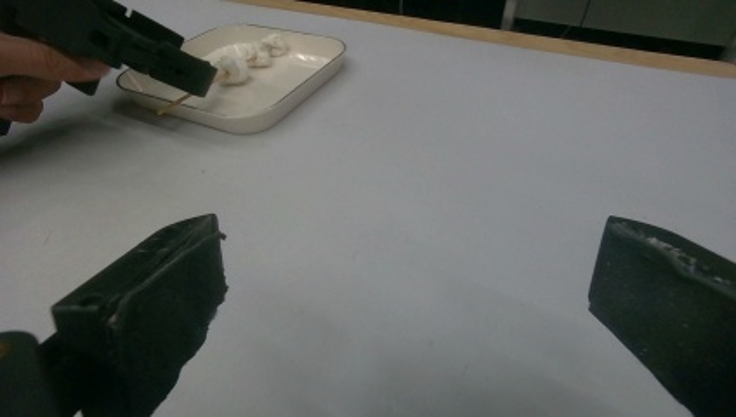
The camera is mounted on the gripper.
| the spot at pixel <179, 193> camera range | 23 cm |
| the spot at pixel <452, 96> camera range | 30 cm |
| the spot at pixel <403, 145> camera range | 26 cm |
